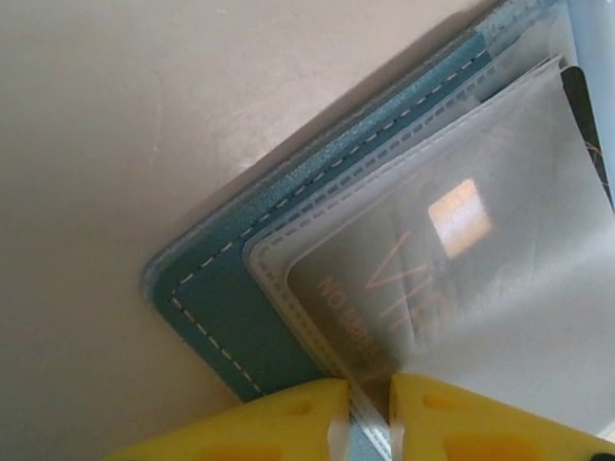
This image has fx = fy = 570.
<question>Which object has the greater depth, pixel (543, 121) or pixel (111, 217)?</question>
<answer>pixel (543, 121)</answer>
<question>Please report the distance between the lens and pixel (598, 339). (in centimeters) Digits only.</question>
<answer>11.7</answer>
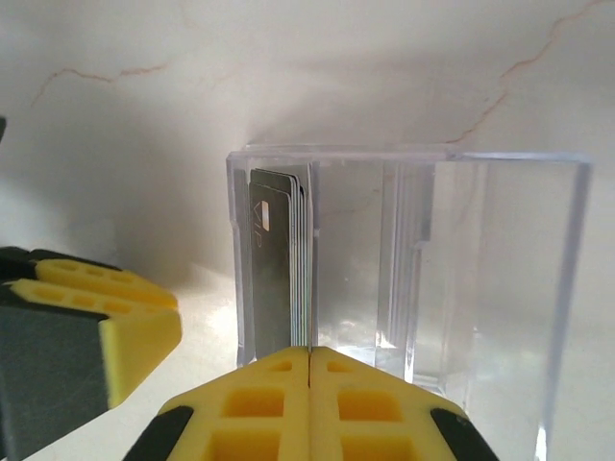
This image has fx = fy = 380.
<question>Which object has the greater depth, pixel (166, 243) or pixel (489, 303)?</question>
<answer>pixel (166, 243)</answer>
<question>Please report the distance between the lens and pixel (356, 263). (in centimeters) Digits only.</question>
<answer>16.8</answer>
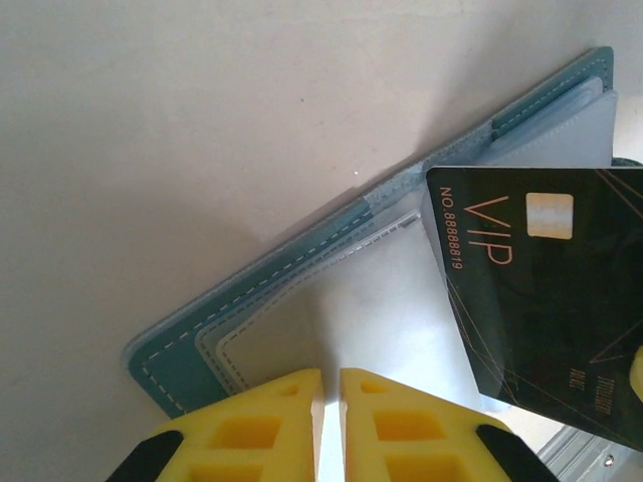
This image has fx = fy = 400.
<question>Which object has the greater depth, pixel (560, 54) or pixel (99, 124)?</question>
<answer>pixel (560, 54)</answer>
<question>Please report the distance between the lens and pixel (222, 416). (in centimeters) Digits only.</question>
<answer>6.8</answer>
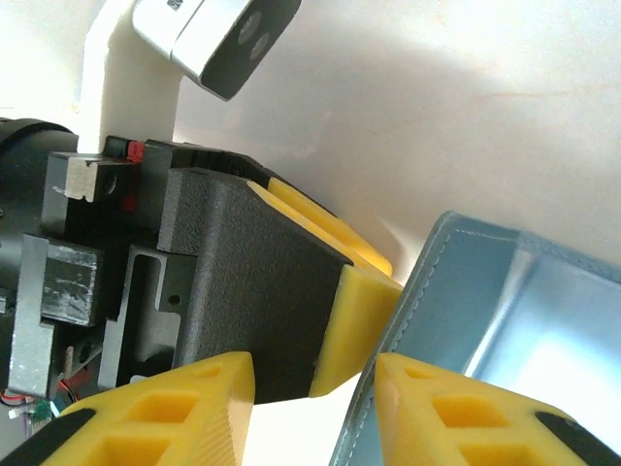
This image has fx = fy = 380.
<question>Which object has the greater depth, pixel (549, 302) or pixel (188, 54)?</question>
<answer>pixel (549, 302)</answer>
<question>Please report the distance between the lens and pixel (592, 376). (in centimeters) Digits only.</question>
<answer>12.5</answer>
